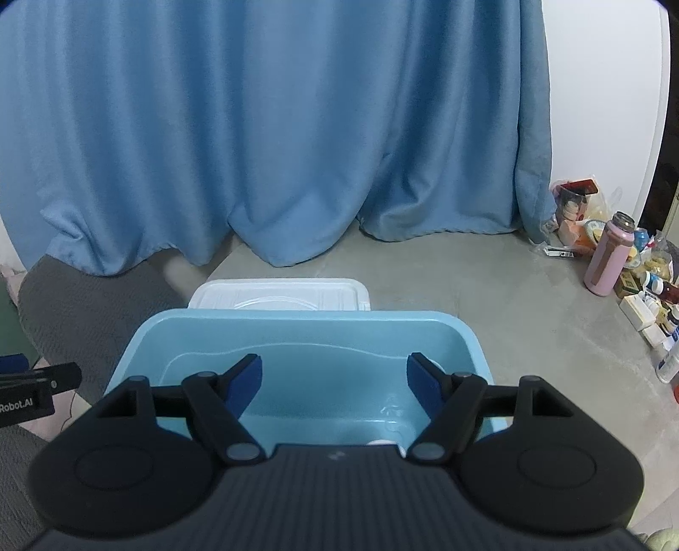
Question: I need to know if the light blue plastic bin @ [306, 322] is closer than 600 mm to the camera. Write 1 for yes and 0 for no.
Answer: 1

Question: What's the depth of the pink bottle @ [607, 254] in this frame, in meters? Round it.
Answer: Relative to the camera, the pink bottle @ [607, 254] sits at a depth of 0.48 m.

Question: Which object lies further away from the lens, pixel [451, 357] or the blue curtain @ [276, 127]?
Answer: When pixel [451, 357] and the blue curtain @ [276, 127] are compared by camera distance, the farther is the blue curtain @ [276, 127].

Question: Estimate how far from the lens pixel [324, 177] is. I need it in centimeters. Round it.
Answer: From the lens, pixel [324, 177] is about 61 cm away.

